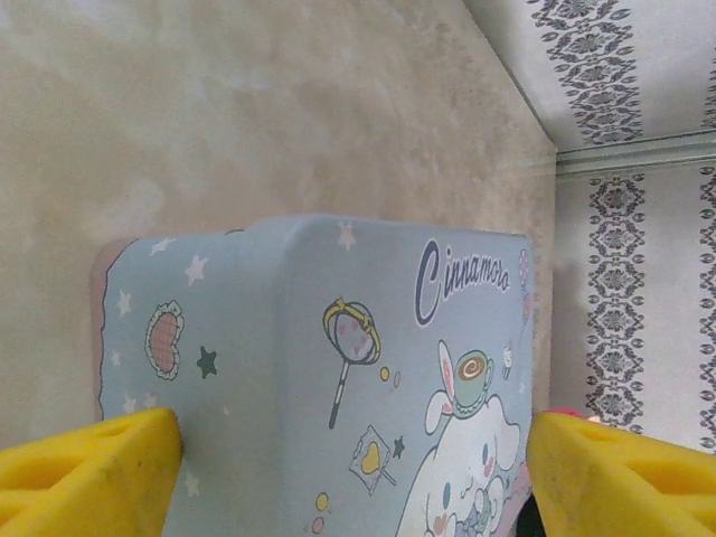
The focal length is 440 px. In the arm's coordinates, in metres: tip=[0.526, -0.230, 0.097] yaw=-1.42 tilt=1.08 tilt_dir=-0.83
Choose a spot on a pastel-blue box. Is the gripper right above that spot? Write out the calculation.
Pastel-blue box: pixel (336, 336)
Going straight down, the gripper lands at: (354, 432)
Gap right in the image: about -0.008 m
Gap up in the image: about 0.021 m
Image right, in the arm's axes = (cos(yaw), sin(yaw)) = (cos(-1.42), sin(-1.42)) = (0.150, -0.989)
Image up, in the arm's axes = (-sin(yaw), cos(yaw)) = (0.989, 0.150)
Move = gap right * image right + gap up * image up = -0.008 * (0.150, -0.989) + 0.021 * (0.989, 0.150) = (0.020, 0.011) m
Target = tip + move = (0.526, -0.230) + (0.020, 0.011) = (0.546, -0.219) m
Length of the move = sqrt(0.020^2 + 0.011^2) = 0.023 m
Lined up (within 0.02 m)? 0.023 >= 0.02, so no
